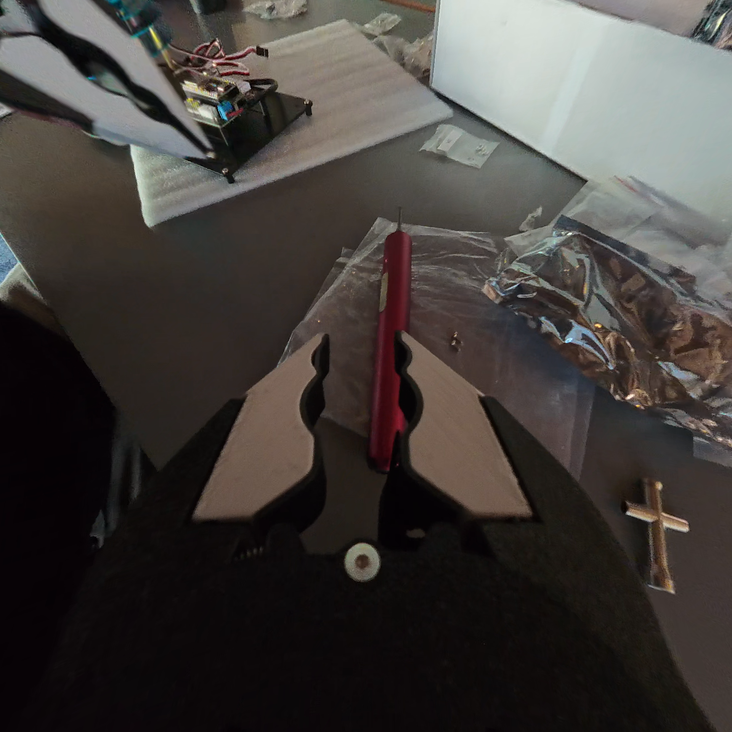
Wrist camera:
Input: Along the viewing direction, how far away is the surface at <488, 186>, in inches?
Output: Approx. 10.2in
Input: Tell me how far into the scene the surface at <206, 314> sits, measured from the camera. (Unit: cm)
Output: Approx. 22.7cm
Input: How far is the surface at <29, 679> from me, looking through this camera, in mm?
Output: Approx. 173mm
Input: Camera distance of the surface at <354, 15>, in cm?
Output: Approx. 43.8cm
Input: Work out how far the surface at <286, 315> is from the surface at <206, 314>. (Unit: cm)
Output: Approx. 6.1cm
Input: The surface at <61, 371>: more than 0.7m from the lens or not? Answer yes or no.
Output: No
